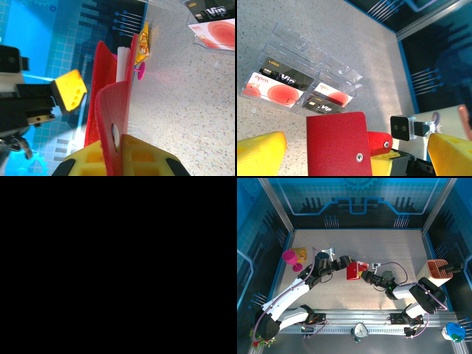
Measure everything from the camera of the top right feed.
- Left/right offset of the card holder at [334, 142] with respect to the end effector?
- Left by 1.0 in.
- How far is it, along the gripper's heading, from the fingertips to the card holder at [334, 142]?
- Roughly 1.8 in.
